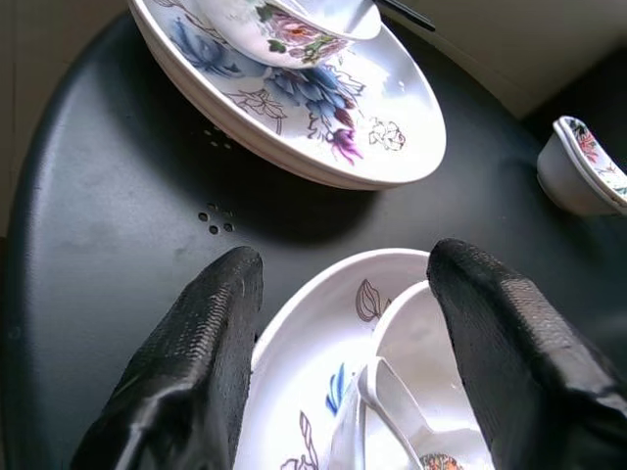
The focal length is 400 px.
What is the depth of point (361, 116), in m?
0.271
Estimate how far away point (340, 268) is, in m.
0.158
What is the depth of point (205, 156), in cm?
18.7
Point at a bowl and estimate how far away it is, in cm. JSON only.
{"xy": [279, 33], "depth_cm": 18.9}
